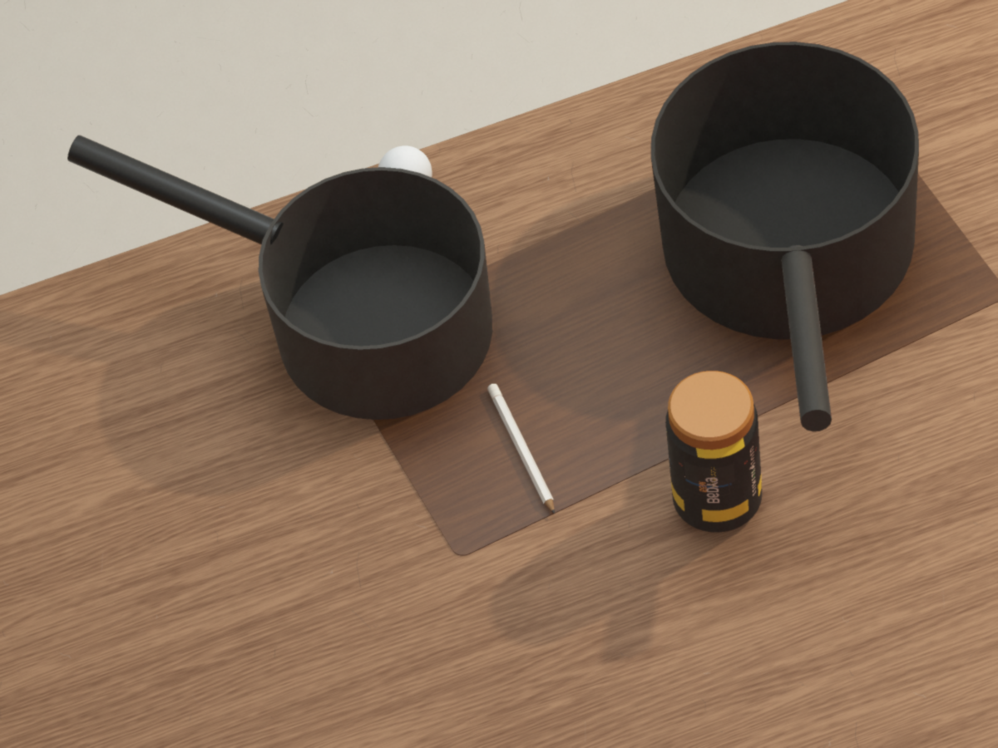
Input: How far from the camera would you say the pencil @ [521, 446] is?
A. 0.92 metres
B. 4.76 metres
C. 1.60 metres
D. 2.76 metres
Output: D. 2.76 metres
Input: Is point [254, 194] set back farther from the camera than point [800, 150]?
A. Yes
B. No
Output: A. Yes
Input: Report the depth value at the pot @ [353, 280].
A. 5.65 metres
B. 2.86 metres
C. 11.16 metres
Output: B. 2.86 metres
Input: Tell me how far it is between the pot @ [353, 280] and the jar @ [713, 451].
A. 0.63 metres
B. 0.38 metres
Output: B. 0.38 metres
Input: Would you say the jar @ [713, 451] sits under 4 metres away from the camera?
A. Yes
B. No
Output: A. Yes
